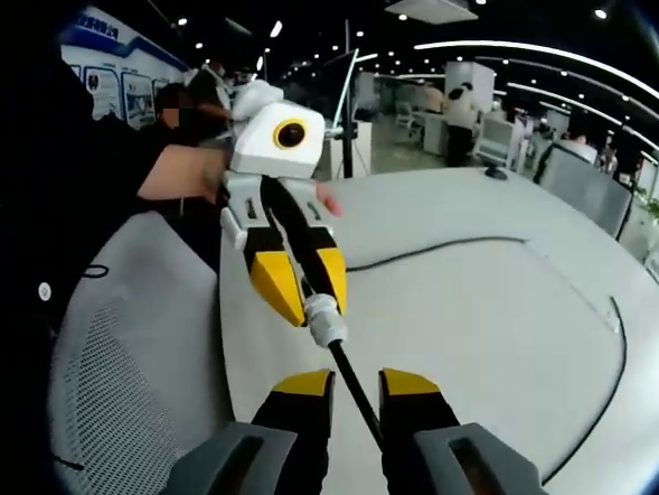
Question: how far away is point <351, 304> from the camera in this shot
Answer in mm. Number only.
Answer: 303

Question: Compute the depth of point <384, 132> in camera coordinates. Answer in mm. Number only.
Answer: 4629

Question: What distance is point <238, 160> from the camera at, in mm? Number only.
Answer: 171

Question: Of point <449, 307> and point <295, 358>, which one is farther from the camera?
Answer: point <449, 307>

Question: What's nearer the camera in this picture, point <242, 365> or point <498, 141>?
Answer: point <242, 365>

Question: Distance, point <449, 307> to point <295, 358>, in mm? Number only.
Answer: 208

